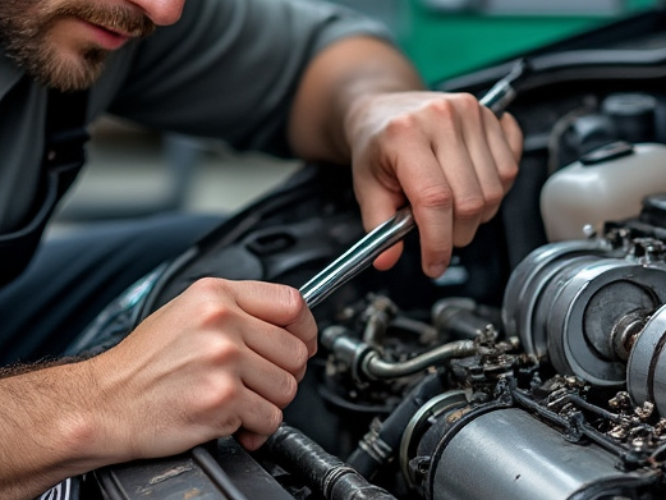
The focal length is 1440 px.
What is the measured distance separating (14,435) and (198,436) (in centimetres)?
16

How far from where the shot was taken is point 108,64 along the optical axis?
1830 millimetres

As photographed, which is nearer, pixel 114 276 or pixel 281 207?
pixel 281 207

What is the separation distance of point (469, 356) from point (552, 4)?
3275 mm

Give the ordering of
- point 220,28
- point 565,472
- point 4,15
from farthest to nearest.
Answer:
point 220,28 → point 4,15 → point 565,472

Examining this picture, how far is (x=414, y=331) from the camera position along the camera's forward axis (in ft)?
5.40

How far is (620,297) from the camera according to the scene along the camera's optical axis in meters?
1.34

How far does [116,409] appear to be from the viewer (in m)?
1.21

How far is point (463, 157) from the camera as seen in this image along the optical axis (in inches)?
61.2

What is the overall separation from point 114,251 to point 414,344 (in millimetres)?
667

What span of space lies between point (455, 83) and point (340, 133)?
0.16 metres

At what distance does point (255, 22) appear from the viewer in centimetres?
200

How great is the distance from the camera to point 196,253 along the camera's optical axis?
5.47 ft

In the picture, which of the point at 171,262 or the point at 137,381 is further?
the point at 171,262

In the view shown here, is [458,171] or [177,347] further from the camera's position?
[458,171]

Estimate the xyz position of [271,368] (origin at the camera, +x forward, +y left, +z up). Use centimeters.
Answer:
(125, 5, -10)

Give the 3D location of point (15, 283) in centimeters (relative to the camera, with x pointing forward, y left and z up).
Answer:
(205, 46, -5)

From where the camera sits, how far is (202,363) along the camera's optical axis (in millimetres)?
1210

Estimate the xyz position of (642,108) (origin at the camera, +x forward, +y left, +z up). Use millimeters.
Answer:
(1660, -349, 161)

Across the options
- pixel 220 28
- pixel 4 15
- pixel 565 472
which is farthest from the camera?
pixel 220 28

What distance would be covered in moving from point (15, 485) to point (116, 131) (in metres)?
4.77

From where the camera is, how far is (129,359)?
4.03 ft

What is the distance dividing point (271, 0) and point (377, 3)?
2.53 meters
